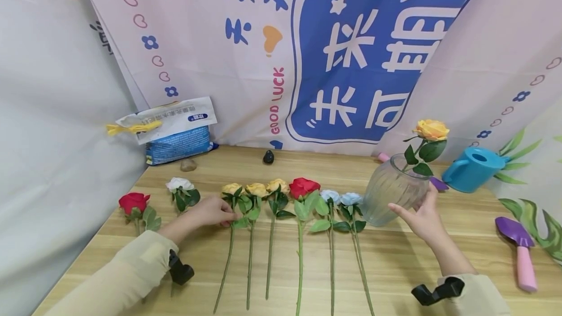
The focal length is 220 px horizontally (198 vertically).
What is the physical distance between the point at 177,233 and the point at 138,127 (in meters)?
0.32

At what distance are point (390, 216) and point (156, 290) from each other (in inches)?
18.58

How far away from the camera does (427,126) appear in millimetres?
381

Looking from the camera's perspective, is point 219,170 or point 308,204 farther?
point 219,170

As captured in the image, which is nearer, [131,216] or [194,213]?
[194,213]

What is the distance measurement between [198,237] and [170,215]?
0.09 metres

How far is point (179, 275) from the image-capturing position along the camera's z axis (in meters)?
0.35

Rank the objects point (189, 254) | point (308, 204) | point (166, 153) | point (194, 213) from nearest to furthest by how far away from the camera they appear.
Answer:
1. point (194, 213)
2. point (189, 254)
3. point (308, 204)
4. point (166, 153)

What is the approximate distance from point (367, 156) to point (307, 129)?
232 millimetres

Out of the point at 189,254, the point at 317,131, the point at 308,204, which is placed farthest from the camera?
the point at 317,131

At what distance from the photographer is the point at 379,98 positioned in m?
0.55

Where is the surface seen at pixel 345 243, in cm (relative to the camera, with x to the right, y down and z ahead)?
(14.1, 21.0, 47.0)

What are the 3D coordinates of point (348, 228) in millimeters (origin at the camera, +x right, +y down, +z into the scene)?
(155, 181, 489)

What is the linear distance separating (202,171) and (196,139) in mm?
102

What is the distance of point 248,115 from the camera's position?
0.61 metres

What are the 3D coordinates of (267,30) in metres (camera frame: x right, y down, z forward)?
(-0.027, -0.288, 0.441)

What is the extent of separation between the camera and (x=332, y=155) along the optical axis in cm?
72.0

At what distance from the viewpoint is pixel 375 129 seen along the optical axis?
0.62 metres

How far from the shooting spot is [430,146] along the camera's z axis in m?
0.39

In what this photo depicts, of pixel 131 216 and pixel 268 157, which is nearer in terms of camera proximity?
pixel 131 216

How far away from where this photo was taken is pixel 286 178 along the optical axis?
1.965ft

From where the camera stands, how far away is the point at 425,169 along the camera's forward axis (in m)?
0.40

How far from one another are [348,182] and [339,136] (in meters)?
0.16
